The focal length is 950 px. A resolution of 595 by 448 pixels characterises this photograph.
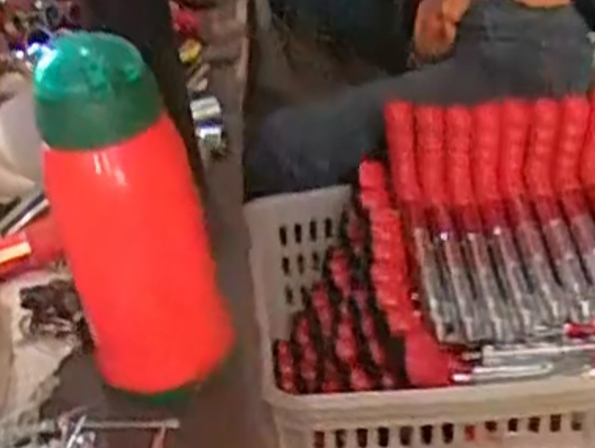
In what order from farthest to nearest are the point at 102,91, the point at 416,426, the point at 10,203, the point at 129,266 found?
the point at 416,426, the point at 10,203, the point at 129,266, the point at 102,91

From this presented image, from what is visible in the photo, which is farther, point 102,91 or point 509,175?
point 509,175

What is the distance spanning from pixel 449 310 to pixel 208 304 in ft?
1.888

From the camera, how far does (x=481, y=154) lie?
1224mm

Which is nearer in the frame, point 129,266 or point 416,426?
point 129,266

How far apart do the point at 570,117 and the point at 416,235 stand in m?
0.285

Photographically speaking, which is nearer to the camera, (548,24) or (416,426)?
(416,426)

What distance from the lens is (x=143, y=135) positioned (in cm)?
47.4

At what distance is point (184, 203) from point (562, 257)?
2.333 feet

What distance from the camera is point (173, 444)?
0.974 meters

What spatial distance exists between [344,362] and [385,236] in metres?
0.174

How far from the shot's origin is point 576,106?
48.48 inches

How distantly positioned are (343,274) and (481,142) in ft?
0.872

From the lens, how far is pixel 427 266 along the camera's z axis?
1142 mm

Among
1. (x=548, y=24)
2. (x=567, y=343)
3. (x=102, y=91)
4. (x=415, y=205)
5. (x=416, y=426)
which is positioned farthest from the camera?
(x=548, y=24)

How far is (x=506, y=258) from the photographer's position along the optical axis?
1.121 m

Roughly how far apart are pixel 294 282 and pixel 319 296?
6.0 centimetres

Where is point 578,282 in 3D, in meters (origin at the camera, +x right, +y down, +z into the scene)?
(0.314, 0.065, 1.078)

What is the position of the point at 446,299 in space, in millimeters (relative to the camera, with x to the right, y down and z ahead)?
(169, 86, 1089)

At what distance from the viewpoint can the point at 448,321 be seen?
1.054 m

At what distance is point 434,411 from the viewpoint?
921mm

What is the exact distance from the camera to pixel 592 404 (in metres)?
0.940

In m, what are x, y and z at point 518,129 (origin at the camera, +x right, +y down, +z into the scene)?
(0.283, -0.121, 1.224)
